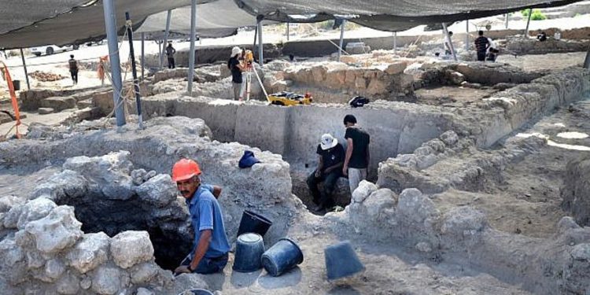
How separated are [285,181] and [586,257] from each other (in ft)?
8.60

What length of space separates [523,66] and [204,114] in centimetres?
941

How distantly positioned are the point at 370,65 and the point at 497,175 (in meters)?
8.47

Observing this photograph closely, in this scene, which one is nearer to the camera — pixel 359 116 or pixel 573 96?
pixel 359 116

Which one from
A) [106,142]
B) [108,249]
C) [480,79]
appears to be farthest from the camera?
[480,79]

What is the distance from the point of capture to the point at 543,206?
4.46 meters

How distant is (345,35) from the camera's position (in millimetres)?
25609

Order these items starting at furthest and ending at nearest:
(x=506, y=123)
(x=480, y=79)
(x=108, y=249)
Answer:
1. (x=480, y=79)
2. (x=506, y=123)
3. (x=108, y=249)

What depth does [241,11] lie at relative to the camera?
14.5 m

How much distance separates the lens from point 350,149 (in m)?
6.86

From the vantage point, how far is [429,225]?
402cm

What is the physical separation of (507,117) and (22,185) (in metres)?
6.18

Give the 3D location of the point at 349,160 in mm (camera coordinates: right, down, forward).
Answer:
(729, 168, 6914)

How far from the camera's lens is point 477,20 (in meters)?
29.2

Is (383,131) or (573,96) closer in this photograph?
(383,131)

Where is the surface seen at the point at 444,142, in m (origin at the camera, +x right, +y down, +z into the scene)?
(1.79, -0.06, 6.21)

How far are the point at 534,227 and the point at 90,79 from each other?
65.8ft

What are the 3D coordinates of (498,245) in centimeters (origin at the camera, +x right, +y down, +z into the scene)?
(144, 69, 368)

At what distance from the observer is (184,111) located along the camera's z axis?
350 inches

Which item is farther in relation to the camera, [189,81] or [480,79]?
[480,79]

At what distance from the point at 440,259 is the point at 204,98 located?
244 inches

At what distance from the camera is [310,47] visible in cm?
2353

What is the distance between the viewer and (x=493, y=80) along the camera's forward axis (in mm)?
12070
